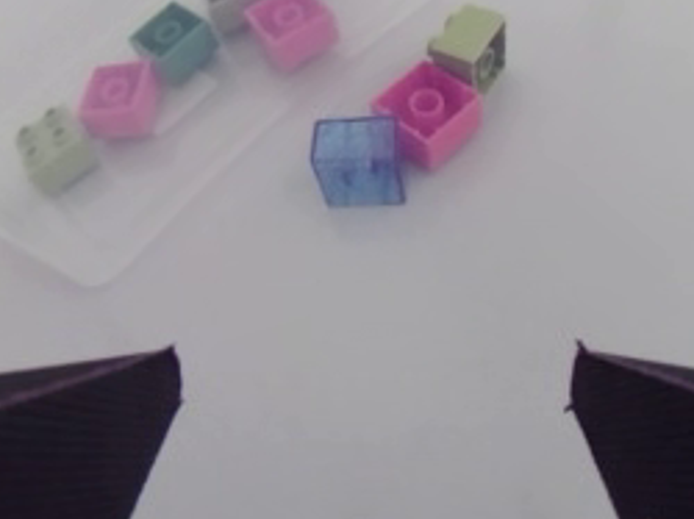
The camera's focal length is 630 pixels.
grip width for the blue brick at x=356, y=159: 3.3 cm.
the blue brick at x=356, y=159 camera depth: 22.6 cm.
